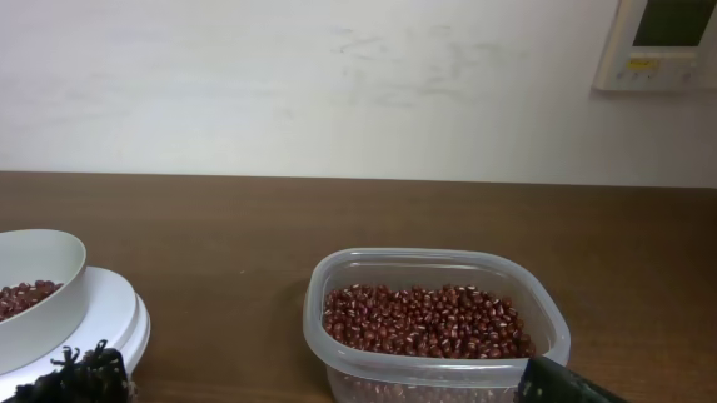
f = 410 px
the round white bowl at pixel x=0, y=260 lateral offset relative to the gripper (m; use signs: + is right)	-0.254
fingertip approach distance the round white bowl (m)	0.198
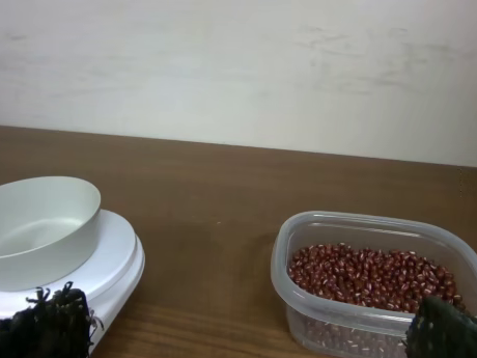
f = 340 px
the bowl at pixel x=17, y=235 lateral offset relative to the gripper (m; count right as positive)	-0.228
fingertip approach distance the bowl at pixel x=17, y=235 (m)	0.196
